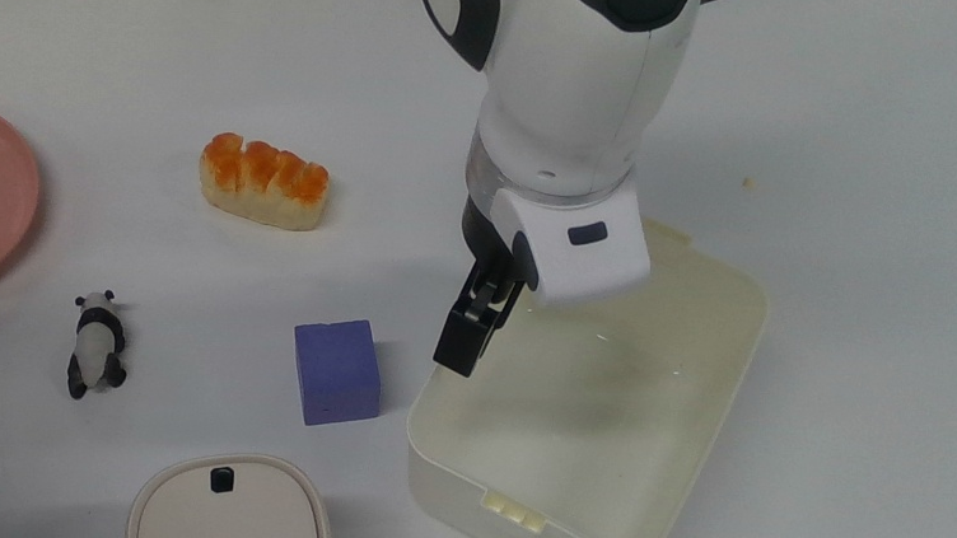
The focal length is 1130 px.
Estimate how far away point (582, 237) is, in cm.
60.7
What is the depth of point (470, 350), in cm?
71.8
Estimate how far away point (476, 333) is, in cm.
70.0
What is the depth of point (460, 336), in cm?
71.6
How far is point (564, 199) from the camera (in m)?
0.597
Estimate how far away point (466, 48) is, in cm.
58.3
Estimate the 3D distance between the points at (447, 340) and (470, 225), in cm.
7.7
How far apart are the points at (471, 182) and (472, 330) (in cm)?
9.8
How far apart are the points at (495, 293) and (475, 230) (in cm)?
4.8
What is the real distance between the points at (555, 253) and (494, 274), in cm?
9.3
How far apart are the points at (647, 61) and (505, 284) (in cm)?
21.6
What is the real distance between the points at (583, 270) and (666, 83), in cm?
11.0
